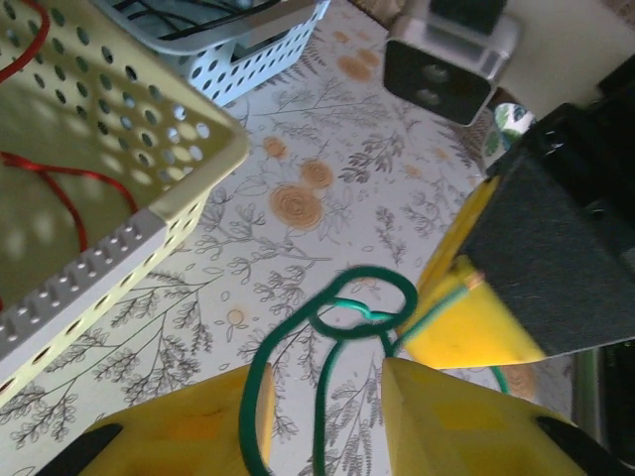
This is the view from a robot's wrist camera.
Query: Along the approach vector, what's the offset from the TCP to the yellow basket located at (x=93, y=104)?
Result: Roughly 0.151 m ahead of the tips.
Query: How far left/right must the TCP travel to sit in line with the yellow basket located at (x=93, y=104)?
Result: 0.127 m left, roughly.
